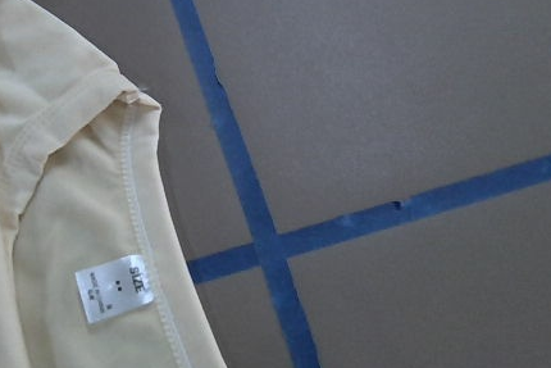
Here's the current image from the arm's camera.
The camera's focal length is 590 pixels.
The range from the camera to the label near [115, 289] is 22 cm.
